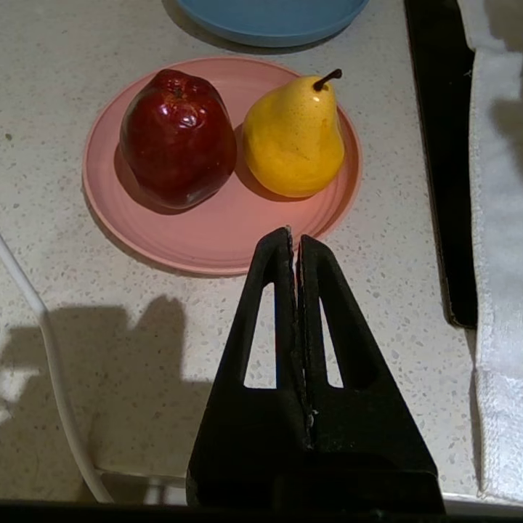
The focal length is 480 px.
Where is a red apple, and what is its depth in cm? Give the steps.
Location: (175, 131)
Edge pixels: (148, 83), (210, 195)
Apparent size = √((210 − 148)² + (195 − 83)²) = 128 px
Physical size ≈ 7.7 cm
Distance = focal length × physical size / apparent size = 480 × 7.7 / 128 = 28.9 cm
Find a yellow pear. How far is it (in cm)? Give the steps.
Location: (291, 136)
Edge pixels: (291, 82), (295, 197)
Apparent size = √((295 − 291)² + (197 − 82)²) = 115 px
Physical size ≈ 7.5 cm
Distance = focal length × physical size / apparent size = 480 × 7.5 / 115 = 31.3 cm
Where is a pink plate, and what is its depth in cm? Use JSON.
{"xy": [201, 240], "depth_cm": 32.4}
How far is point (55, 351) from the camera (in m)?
0.286
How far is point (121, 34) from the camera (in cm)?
42.8
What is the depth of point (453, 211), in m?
0.348
